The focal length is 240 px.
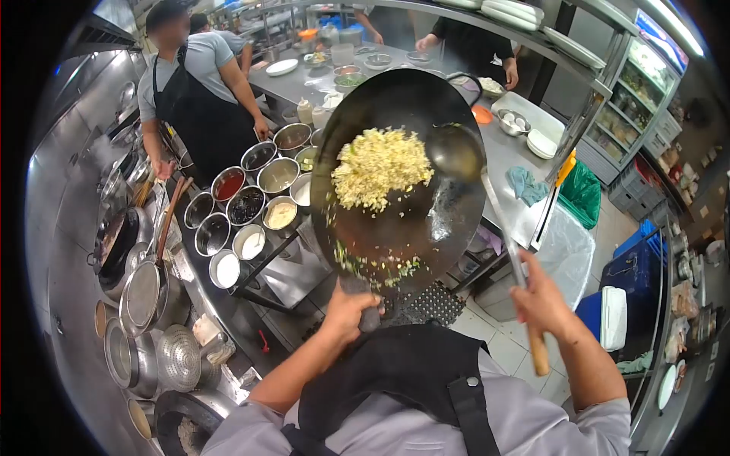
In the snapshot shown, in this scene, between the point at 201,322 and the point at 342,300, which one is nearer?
the point at 342,300

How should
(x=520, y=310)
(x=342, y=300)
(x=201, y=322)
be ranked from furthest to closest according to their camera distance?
(x=201, y=322) → (x=342, y=300) → (x=520, y=310)

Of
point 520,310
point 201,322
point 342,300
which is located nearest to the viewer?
point 520,310

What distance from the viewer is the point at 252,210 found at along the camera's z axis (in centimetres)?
68.6

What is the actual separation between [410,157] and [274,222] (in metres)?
0.472

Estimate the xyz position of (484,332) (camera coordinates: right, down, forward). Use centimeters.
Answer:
(62.6, 69.1, 129.2)

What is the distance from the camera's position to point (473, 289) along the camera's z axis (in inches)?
51.60

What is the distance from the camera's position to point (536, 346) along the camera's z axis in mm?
269

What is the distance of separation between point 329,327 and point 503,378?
27.0 centimetres

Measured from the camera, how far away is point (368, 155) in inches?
15.72

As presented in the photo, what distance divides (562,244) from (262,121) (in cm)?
168.1

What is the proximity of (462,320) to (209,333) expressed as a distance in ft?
4.369

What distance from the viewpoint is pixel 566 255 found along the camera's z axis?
0.958m

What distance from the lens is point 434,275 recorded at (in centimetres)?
55.2

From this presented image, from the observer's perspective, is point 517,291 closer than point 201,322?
Yes

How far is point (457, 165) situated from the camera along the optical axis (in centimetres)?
48.9

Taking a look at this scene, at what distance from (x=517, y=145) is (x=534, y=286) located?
80.1 centimetres

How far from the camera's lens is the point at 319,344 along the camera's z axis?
32.4cm

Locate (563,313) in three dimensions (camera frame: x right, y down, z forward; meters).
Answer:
(0.249, 0.125, 0.242)

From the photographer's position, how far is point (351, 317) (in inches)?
13.94

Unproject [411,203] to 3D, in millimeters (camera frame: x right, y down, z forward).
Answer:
(57, -49, 541)

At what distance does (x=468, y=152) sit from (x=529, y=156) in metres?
0.600
